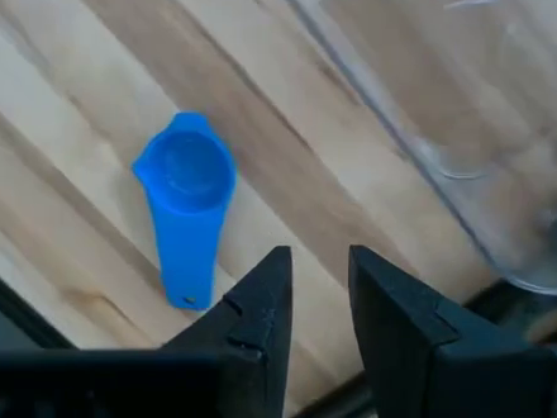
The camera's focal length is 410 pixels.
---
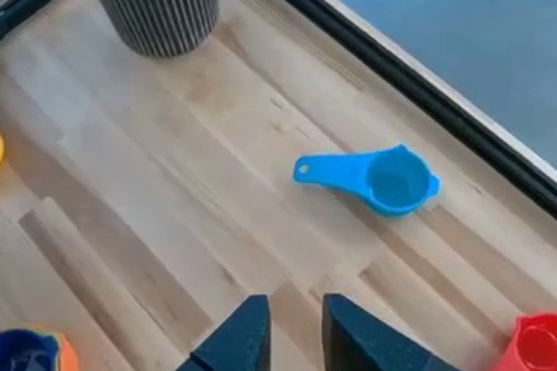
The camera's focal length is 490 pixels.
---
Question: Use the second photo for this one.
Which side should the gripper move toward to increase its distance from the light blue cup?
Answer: left

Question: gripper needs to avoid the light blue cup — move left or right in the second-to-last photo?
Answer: right

